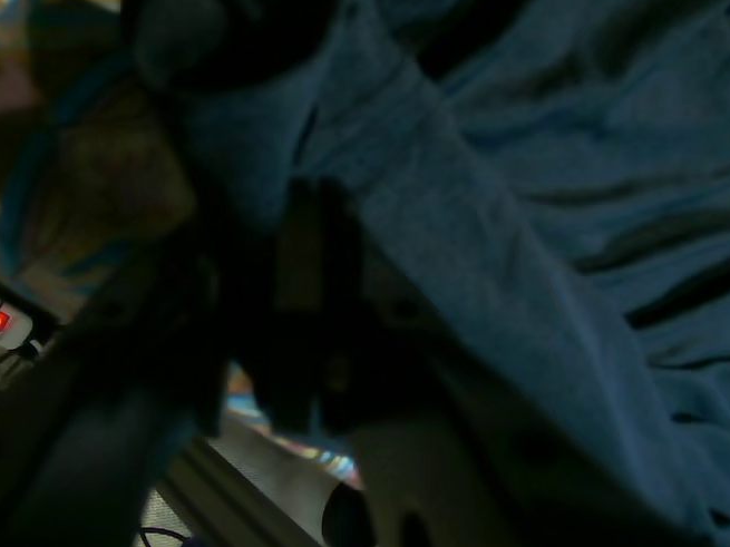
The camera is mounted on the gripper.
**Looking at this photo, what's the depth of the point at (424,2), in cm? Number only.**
15.4

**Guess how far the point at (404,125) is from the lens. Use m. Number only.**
0.140

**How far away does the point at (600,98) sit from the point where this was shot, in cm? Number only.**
19.5

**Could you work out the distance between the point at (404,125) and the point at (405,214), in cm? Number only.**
2.0

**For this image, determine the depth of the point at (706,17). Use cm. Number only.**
23.2

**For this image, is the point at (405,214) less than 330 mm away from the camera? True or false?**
True.

